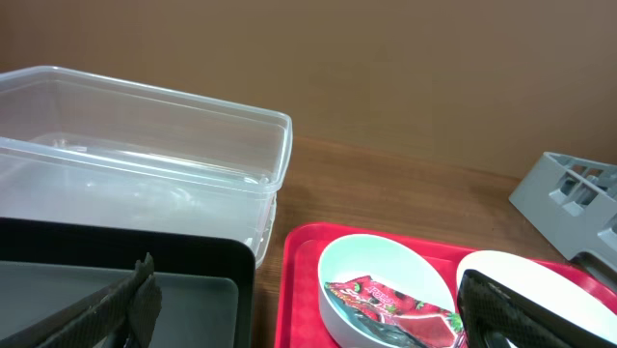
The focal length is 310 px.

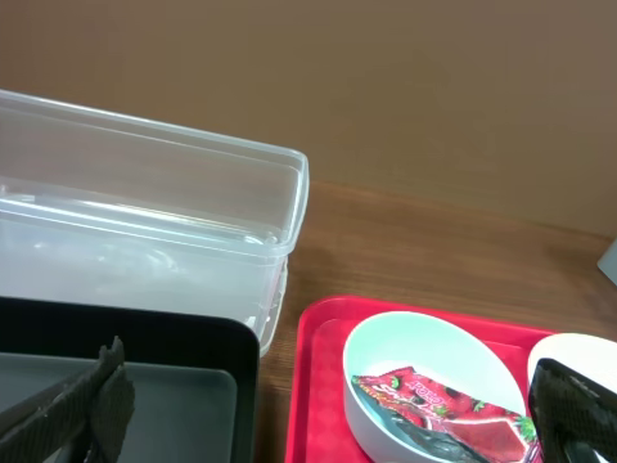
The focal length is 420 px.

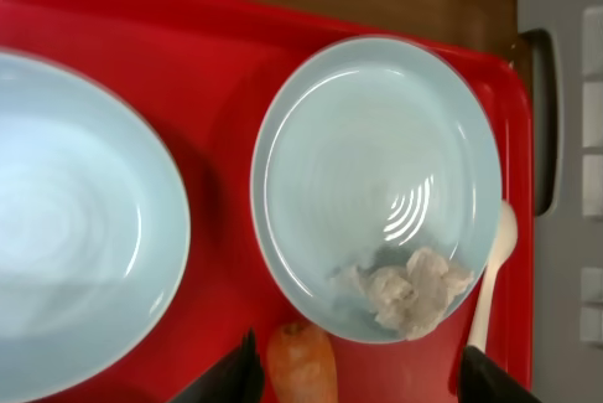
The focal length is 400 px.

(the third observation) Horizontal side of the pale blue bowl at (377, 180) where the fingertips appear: left
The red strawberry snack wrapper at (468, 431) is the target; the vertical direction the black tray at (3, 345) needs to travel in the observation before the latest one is down.
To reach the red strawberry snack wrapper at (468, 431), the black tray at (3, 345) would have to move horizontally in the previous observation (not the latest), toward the right.
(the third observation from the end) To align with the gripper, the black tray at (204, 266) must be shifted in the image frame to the right.
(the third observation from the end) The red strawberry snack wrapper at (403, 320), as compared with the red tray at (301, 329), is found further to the right in the image.
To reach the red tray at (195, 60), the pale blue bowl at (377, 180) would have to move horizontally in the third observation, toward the left.
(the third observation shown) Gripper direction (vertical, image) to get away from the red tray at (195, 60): down.
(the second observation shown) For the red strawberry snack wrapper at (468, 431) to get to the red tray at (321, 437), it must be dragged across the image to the left.
